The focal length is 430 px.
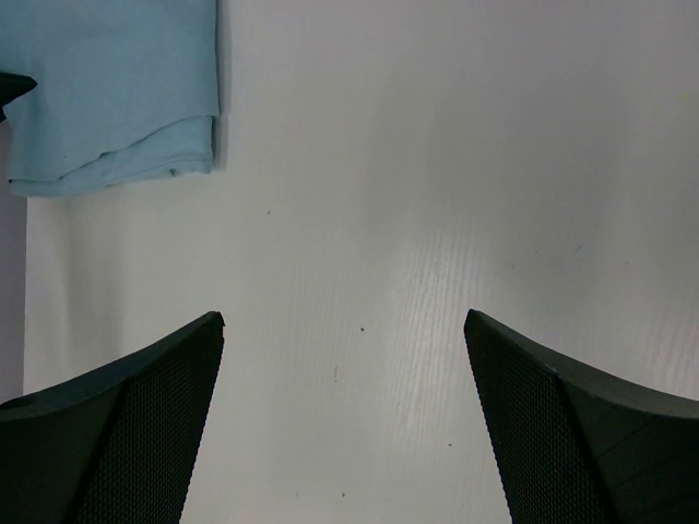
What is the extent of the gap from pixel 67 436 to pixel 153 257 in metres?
0.406

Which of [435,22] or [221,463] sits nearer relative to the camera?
[435,22]

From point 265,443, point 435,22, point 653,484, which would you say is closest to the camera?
point 653,484

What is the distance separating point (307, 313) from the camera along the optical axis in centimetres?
34.5

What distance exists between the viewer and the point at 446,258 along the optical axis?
0.938ft

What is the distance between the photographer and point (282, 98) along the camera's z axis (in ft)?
1.141

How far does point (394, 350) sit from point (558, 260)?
125 mm

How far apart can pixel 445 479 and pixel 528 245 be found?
0.170m

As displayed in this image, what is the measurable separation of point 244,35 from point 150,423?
35.9 cm

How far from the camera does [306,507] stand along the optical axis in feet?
1.167

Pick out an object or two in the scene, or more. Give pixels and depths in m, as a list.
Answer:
- trousers (109, 76): 0.419 m

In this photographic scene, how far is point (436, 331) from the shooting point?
292 mm

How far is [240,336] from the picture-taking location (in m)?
0.383

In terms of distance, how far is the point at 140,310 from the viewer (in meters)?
0.457

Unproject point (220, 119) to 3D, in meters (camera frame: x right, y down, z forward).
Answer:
(-0.115, -0.130, 0.384)

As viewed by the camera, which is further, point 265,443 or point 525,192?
point 265,443

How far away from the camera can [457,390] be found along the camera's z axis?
0.286 metres

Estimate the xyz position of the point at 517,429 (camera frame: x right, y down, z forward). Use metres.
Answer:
(0.043, 0.042, 0.107)
